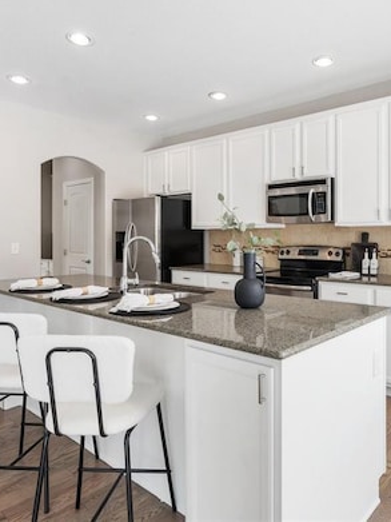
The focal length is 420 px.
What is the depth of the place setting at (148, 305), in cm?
193.9
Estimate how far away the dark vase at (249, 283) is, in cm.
197.9
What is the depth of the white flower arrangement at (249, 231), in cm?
193.9
